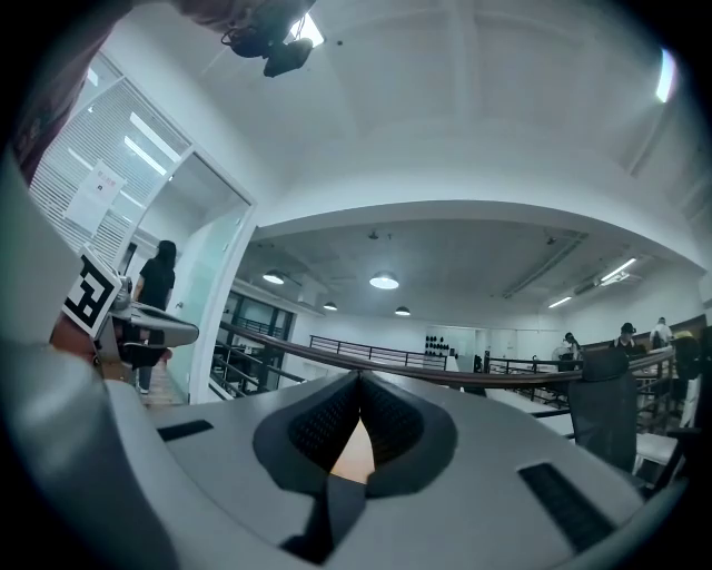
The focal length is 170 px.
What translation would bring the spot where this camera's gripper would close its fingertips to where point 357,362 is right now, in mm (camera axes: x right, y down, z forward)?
(-16, 407, 880)

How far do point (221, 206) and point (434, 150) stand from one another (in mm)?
2515

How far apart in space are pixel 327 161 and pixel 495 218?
209.4cm

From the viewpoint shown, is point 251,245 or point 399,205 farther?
point 251,245

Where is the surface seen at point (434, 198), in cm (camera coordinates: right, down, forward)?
(57.1, -69.9, 116.5)

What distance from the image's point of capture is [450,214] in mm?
1219

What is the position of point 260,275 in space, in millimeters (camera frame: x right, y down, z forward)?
(-3039, -373, 4629)

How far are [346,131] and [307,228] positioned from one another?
158.6 centimetres

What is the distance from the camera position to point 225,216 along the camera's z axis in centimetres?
169.4

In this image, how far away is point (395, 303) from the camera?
19.295 ft

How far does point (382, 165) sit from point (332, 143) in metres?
1.148

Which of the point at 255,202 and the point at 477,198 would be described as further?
the point at 255,202

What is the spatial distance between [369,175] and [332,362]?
68.40 inches

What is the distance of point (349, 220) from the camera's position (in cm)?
153.5

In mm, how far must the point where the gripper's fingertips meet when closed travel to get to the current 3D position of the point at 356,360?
979

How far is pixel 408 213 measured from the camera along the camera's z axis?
4.320 ft

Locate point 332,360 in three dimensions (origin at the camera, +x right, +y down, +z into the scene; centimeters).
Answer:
(-18.9, 46.7, 102.7)

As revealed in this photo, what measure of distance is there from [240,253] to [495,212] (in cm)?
248.2

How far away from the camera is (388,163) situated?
1526 mm

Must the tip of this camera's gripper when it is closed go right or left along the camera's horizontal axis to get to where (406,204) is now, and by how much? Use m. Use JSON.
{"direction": "right", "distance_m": 0.371}

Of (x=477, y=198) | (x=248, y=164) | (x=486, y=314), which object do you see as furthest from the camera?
(x=486, y=314)

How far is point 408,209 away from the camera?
129.0 centimetres

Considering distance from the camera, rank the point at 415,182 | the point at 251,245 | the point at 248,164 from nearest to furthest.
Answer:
the point at 415,182 → the point at 248,164 → the point at 251,245

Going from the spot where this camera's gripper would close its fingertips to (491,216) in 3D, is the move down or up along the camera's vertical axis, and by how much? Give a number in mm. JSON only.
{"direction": "up", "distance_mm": 634}

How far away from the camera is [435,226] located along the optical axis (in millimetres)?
2946

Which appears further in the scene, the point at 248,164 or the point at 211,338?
the point at 248,164

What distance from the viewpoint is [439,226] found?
2.930 meters
